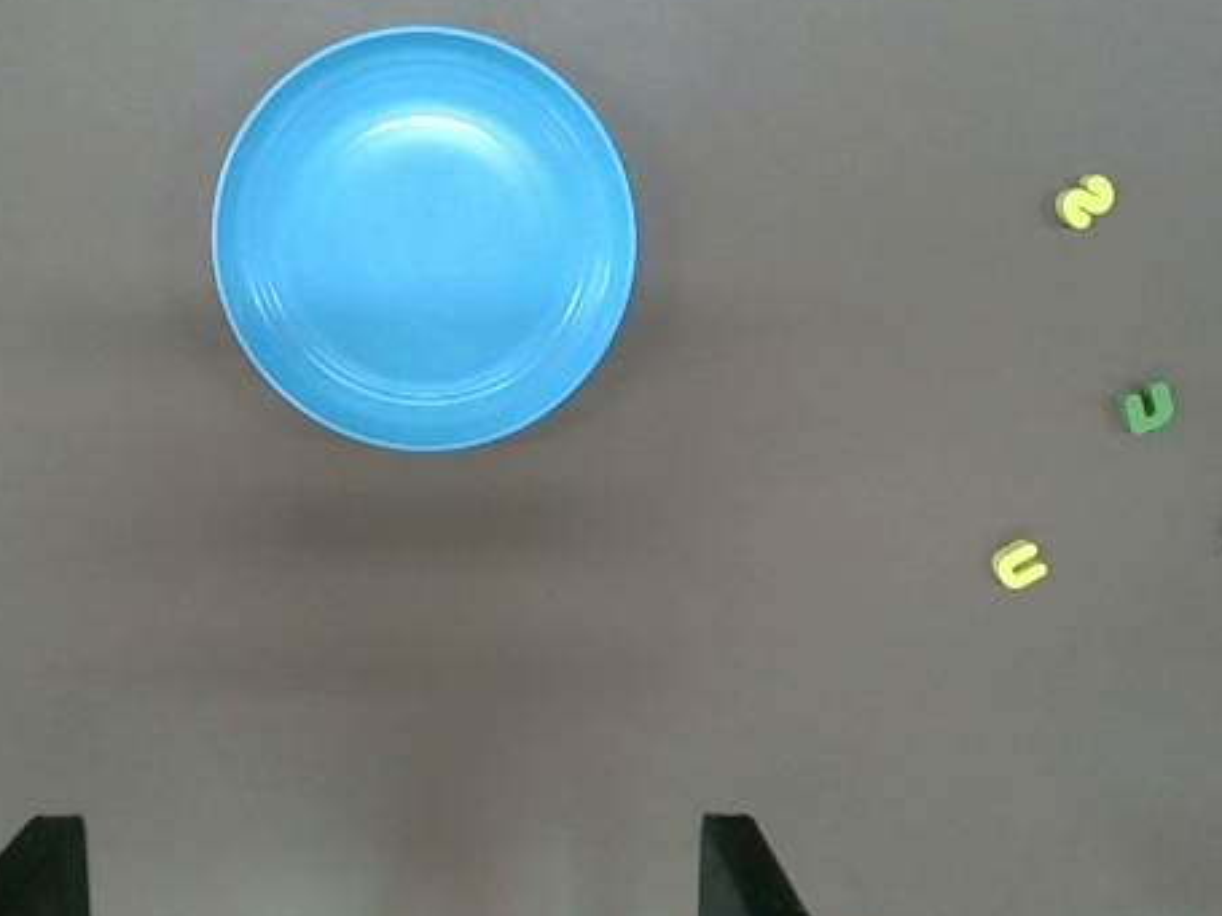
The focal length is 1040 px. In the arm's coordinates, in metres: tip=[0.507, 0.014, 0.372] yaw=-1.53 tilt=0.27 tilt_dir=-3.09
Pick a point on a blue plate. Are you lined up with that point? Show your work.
Blue plate: at (428, 202)
Spot straight below the gripper: (436, 303)
Offset right in the picture ≈ -0.003 m
Offset up in the picture ≈ 0.049 m
Picture right, in the arm's axes = (cos(yaw), sin(yaw)) = (cos(-1.53), sin(-1.53)) = (0.041, -0.999)
Picture up, in the arm's axes = (-sin(yaw), cos(yaw)) = (0.999, 0.041)
Move = offset right × picture right + offset up × picture up = -0.003 × (0.041, -0.999) + 0.049 × (0.999, 0.041) = (0.049, 0.005) m
New position = tip + move = (0.507, 0.014) + (0.049, 0.005) = (0.556, 0.019) m
Distance to move = √(0.049² + 0.005²) = 0.049 m
Lined up (within 0.02 m)? 0.049 ≥ 0.02, so no
